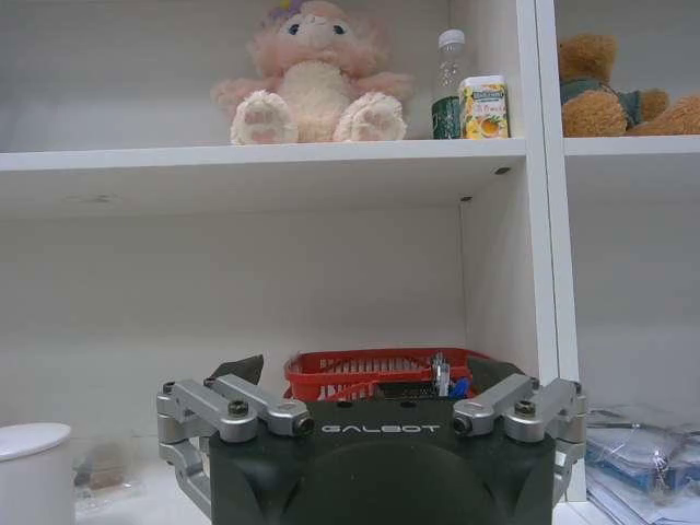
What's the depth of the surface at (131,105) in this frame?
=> approx. 65.6 cm
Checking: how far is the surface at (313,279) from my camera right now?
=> approx. 63.8 cm
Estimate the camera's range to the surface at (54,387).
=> approx. 62.3 cm
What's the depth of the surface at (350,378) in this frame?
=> approx. 44.5 cm
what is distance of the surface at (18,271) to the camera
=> approx. 63.4 cm
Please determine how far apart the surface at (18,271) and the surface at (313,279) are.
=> approx. 44.2 cm
